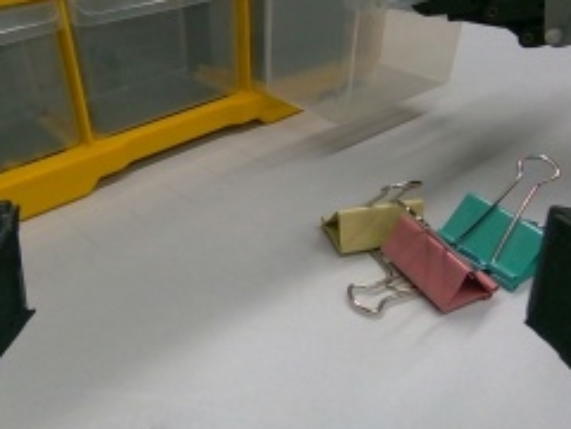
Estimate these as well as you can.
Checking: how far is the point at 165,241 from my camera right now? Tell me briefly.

The estimated depth of the point at 165,241 from the camera is 10.0 in.

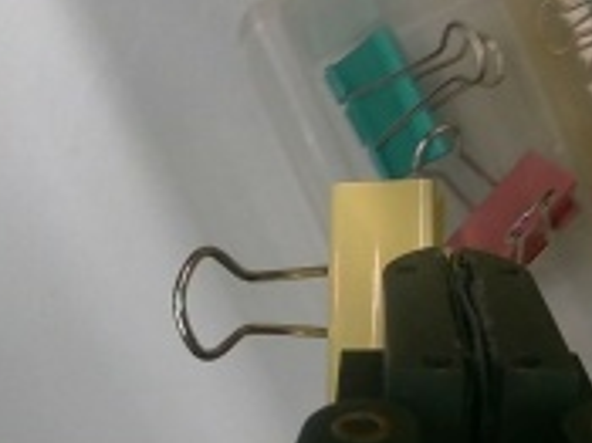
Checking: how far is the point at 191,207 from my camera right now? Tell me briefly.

The estimated depth of the point at 191,207 from the camera is 10.7 in.

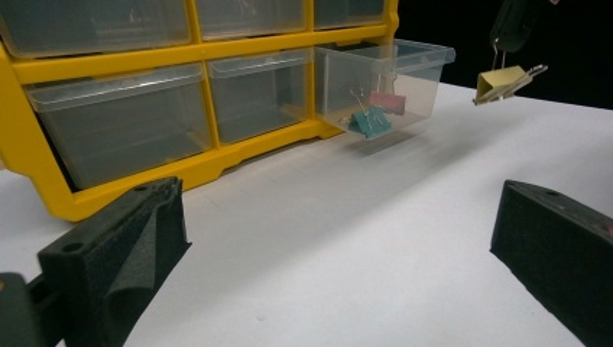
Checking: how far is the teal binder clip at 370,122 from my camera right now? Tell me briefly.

The estimated depth of the teal binder clip at 370,122 from the camera is 12.4 in.

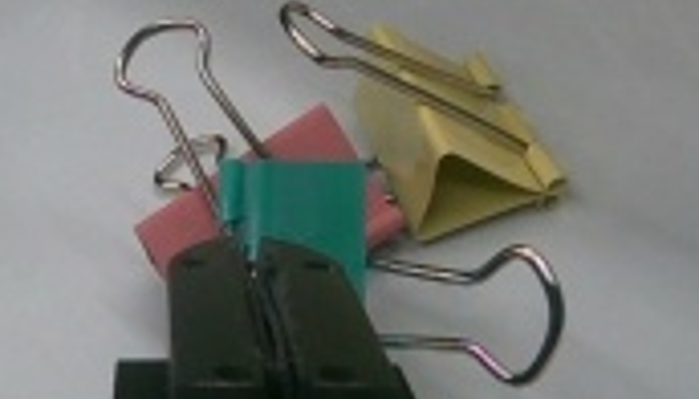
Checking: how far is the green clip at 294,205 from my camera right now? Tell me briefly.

The estimated depth of the green clip at 294,205 from the camera is 4.6 in.

